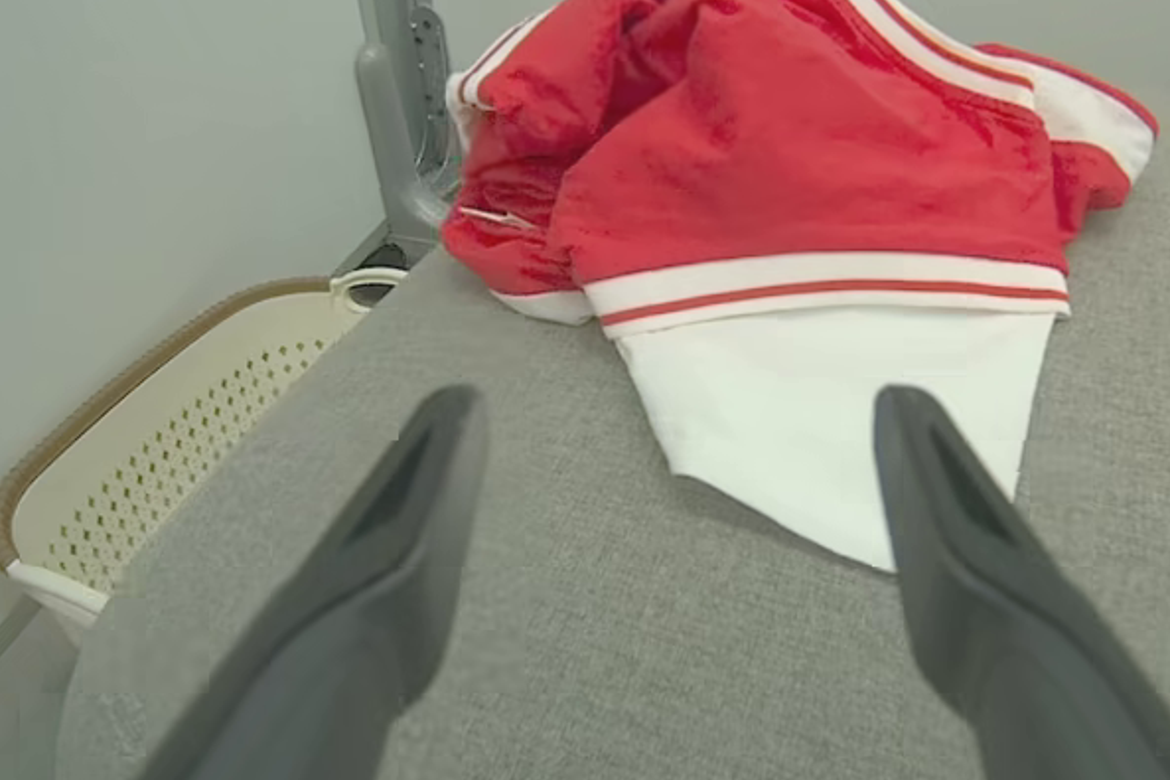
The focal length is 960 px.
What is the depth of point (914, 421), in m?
0.10
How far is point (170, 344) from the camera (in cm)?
66.0
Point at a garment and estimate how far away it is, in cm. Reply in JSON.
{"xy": [790, 137], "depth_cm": 30.5}
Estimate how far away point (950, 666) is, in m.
0.08
